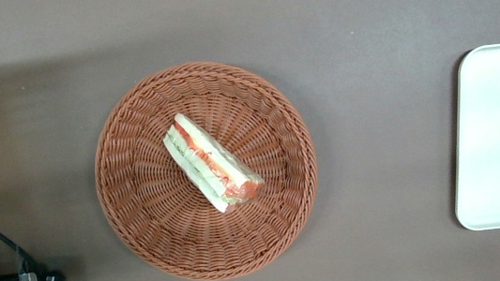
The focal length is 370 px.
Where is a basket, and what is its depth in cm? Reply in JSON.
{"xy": [143, 223], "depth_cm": 52.5}
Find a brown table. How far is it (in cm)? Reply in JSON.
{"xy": [368, 7], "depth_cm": 48.9}
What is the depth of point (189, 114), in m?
0.504
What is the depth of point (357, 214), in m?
0.552
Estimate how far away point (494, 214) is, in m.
0.548
